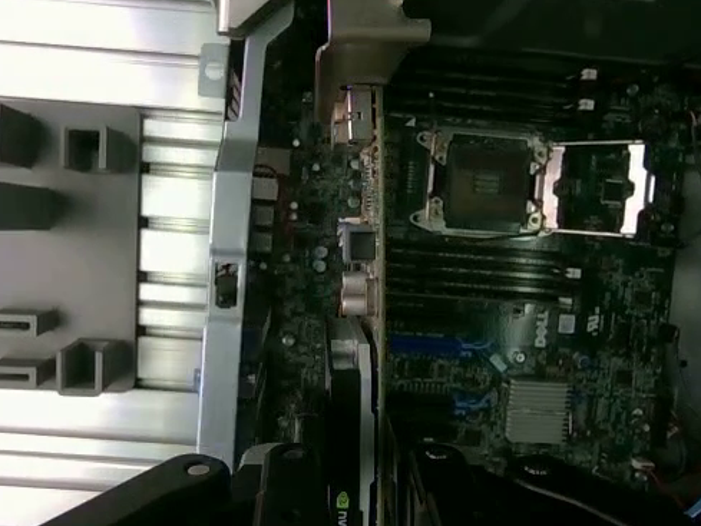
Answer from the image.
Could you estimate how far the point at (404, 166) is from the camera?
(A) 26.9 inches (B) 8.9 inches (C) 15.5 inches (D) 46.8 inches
(C)

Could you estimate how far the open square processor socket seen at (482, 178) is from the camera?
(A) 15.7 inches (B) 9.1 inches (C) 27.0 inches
(A)

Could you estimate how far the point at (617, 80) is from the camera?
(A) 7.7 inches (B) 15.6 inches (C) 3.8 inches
(B)

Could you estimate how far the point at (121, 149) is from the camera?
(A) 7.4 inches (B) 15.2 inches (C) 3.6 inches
(B)

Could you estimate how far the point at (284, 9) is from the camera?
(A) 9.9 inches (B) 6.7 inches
(A)

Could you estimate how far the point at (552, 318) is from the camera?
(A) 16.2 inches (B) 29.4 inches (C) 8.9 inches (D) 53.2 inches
(A)

